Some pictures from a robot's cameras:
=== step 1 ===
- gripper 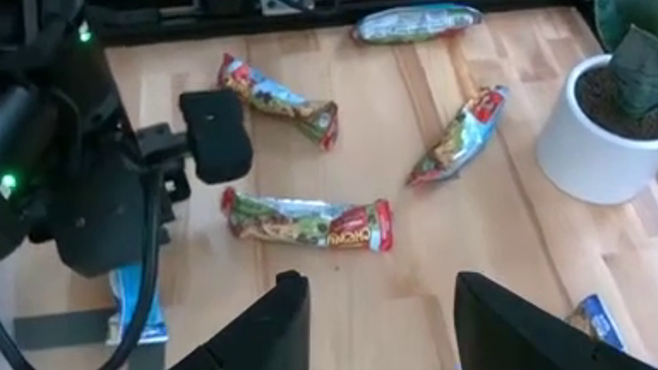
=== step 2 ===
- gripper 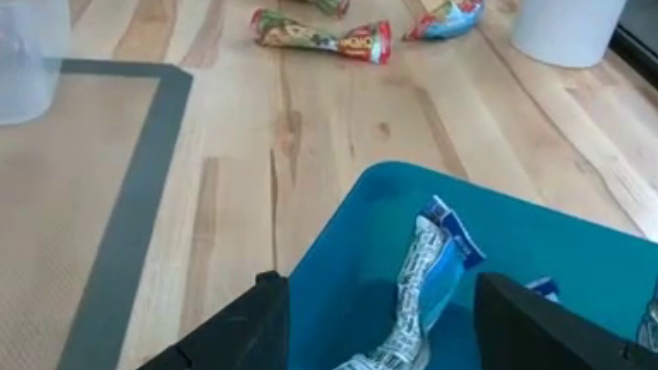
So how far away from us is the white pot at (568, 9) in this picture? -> 510 mm
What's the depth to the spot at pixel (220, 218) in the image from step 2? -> 321 mm
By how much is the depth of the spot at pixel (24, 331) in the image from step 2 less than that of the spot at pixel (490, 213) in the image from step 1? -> 191 mm
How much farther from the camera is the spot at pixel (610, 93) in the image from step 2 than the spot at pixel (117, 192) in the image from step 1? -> 199 mm
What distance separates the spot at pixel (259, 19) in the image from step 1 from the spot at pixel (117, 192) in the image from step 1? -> 303 mm
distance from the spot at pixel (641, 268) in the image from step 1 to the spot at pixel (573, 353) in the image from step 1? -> 398 mm
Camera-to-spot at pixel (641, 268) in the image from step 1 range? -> 410 mm
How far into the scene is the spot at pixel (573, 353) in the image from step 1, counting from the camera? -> 70 mm
